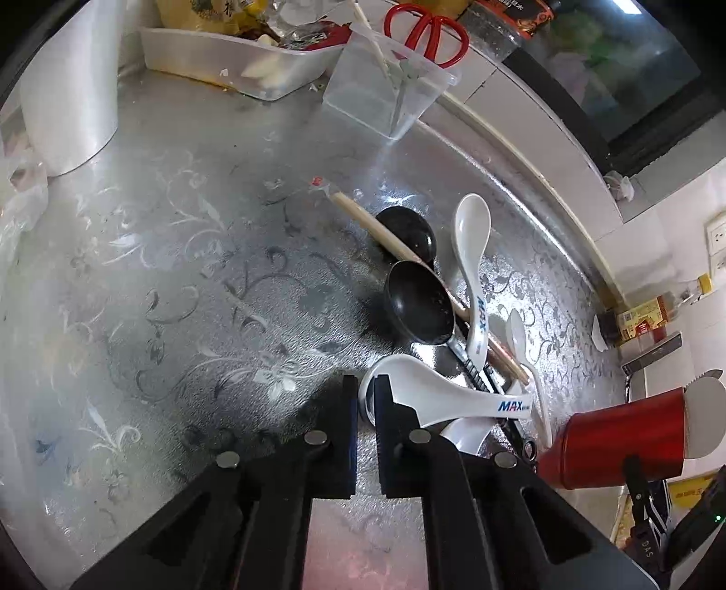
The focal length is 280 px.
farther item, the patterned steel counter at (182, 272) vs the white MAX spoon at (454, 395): white MAX spoon
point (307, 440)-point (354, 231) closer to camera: point (307, 440)
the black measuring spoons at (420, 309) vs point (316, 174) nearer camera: black measuring spoons at (420, 309)
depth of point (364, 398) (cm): 12.0
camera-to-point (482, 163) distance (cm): 28.8
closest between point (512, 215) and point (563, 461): point (563, 461)
